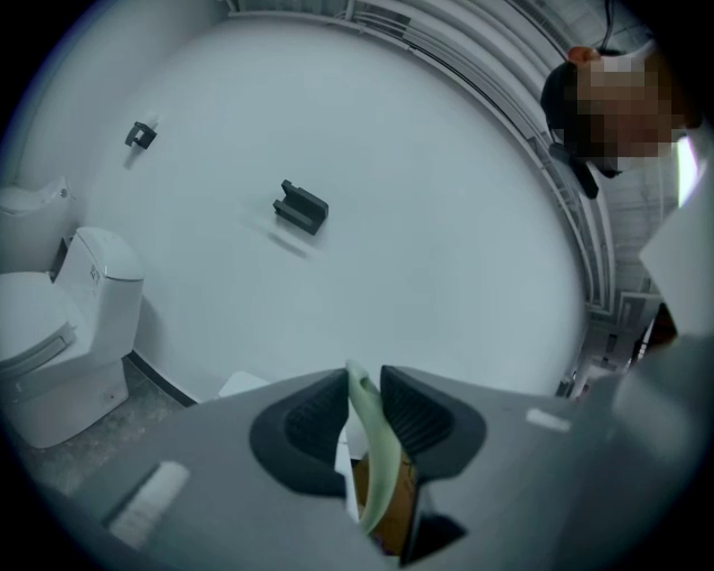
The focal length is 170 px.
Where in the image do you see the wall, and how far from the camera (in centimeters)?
(447,223), 68.5 centimeters

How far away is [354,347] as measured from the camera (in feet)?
2.128

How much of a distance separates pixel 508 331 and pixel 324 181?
129.6cm

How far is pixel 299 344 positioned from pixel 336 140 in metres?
0.839

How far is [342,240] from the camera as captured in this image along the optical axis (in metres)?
0.612

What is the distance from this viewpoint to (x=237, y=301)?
0.555 meters

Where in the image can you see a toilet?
[55,335]

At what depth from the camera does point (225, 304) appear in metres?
0.547

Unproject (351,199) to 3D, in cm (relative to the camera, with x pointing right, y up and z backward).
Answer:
(-2.3, 33.2, -60.5)

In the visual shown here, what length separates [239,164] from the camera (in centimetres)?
51.2

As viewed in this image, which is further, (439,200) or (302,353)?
(439,200)

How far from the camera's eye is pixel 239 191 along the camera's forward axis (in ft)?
1.724

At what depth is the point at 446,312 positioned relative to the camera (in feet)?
2.339

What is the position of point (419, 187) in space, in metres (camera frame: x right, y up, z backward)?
(0.272, 0.427, -0.649)

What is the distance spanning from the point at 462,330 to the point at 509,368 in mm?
661

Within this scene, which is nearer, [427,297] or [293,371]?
[293,371]

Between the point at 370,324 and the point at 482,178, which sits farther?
the point at 482,178

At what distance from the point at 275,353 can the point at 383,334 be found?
438mm

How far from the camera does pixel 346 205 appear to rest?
604 millimetres
